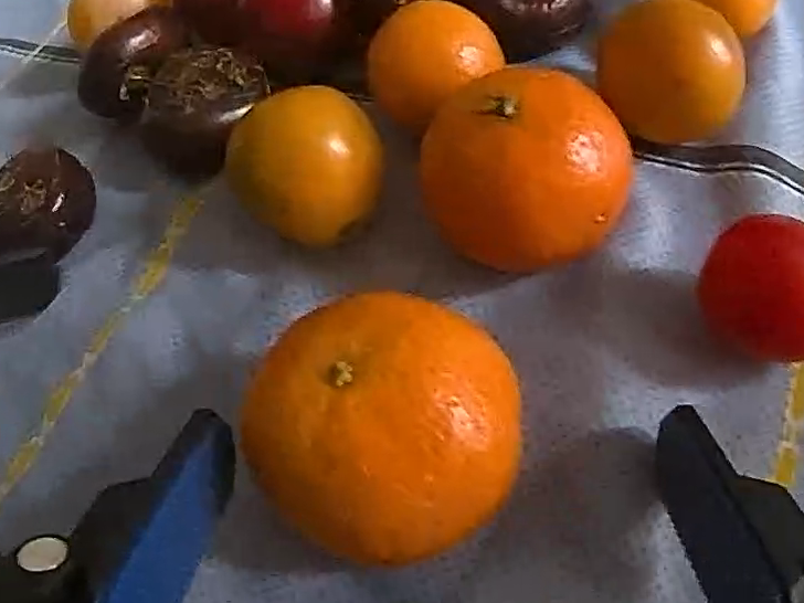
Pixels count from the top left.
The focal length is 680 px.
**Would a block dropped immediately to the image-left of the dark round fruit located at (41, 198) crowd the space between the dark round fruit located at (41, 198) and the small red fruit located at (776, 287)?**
No

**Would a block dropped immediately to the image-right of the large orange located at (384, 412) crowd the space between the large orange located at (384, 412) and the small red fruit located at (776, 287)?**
Yes

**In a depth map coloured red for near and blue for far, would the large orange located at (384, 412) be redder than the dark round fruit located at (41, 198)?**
Yes

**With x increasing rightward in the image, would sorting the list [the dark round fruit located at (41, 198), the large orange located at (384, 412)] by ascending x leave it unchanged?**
Yes

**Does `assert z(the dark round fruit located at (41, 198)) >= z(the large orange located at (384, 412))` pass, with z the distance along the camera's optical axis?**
Yes

